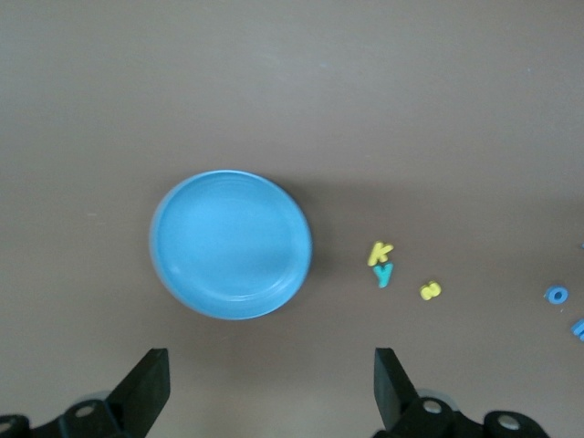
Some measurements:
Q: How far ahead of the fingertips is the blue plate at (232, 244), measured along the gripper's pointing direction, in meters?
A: ~0.30 m
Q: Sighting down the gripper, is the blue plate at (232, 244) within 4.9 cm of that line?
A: No
